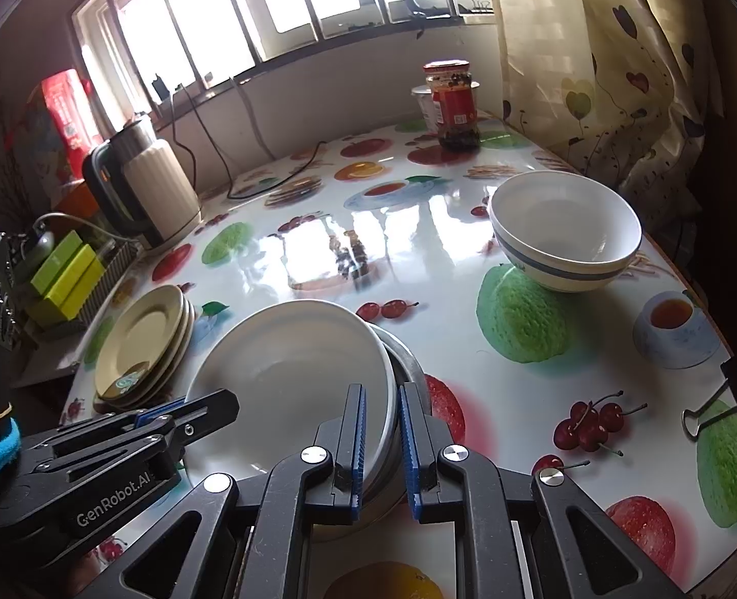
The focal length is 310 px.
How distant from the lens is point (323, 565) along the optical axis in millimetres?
125

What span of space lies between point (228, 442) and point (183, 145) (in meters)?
0.734

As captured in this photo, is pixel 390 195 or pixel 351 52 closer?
pixel 390 195

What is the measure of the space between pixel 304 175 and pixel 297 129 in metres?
0.195

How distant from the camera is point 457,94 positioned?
0.352 metres

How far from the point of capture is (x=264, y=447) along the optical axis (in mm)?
147

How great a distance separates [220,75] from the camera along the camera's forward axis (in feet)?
1.689

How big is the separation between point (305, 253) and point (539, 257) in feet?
0.776

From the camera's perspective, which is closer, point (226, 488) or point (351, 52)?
point (226, 488)

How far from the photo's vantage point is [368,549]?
0.128 meters

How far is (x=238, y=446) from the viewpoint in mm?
144

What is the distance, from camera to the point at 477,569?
0.038 m

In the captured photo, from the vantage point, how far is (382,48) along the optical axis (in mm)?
489

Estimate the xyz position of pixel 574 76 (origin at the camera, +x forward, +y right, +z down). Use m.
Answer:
(0.333, 0.332, -0.373)

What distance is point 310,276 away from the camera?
0.974 feet

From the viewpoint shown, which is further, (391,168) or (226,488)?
(391,168)

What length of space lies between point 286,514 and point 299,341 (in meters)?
0.109

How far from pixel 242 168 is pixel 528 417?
74.3cm

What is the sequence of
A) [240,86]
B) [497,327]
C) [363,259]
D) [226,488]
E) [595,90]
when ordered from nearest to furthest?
[226,488]
[497,327]
[363,259]
[595,90]
[240,86]

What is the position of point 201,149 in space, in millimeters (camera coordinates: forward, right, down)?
(608, -397, -358)

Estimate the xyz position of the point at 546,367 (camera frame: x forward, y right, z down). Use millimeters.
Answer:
(172, 112, 42)

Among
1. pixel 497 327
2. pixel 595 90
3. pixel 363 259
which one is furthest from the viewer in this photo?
pixel 595 90

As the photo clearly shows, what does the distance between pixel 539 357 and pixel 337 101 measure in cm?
62.8
